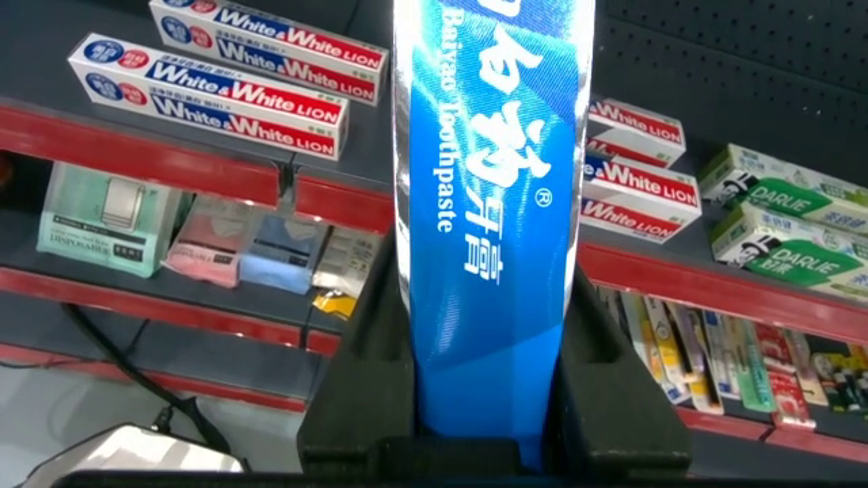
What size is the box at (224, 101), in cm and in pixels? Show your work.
Physical size ≈ 21.9 cm
Endpoints: (70, 61), (345, 133)
Apparent size = sqrt((345 - 70)^2 + (133 - 61)^2) = 284 px
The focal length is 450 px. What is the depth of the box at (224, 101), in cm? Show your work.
Distance = focal length * physical size / apparent size = 450 * 21.9 / 284 = 34.7 cm
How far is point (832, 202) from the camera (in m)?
0.447
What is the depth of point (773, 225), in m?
0.396
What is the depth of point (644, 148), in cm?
43.3
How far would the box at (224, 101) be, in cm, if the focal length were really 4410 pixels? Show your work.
Distance = focal length * physical size / apparent size = 4410 * 21.9 / 284 = 340.1 cm
